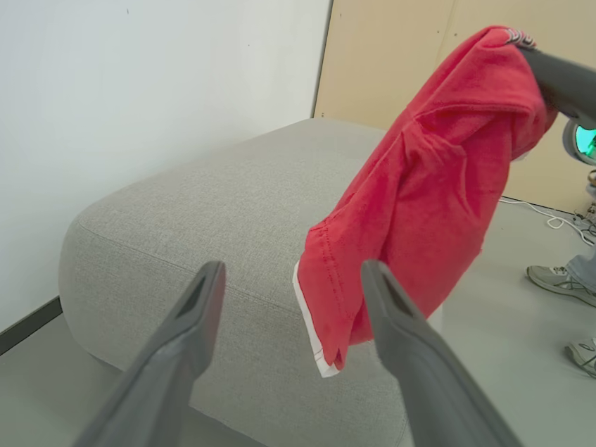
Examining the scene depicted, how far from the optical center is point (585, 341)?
848 mm

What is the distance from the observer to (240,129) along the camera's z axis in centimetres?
124.3

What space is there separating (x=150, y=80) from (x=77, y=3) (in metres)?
0.221

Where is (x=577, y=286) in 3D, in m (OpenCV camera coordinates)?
(0.891, 0.202, 1.065)

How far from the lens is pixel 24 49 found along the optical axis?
0.525 meters

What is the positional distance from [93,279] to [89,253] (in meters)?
0.037

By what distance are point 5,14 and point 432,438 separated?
71.2 cm

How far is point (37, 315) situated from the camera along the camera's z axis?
0.709 meters

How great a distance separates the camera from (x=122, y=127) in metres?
0.755

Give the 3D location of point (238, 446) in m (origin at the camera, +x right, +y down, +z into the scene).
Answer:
(-0.098, 0.368, 0.563)

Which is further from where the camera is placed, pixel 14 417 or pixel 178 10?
pixel 178 10

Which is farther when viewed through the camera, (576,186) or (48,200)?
(576,186)

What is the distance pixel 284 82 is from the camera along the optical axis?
1.453 meters

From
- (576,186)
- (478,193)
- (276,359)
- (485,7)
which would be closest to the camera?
(478,193)

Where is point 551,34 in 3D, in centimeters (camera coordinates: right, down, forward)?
(112.1, -83.5, 146.0)

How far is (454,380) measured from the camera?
0.063 metres

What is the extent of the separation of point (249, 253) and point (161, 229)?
128mm

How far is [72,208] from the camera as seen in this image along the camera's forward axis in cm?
70.7

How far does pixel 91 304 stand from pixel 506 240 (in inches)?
57.89

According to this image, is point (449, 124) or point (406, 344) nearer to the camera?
point (406, 344)

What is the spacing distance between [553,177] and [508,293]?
99.7 centimetres

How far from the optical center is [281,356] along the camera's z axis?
0.388 meters

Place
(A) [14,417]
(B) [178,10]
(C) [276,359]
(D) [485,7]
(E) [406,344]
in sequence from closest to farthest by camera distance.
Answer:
(E) [406,344], (C) [276,359], (A) [14,417], (B) [178,10], (D) [485,7]
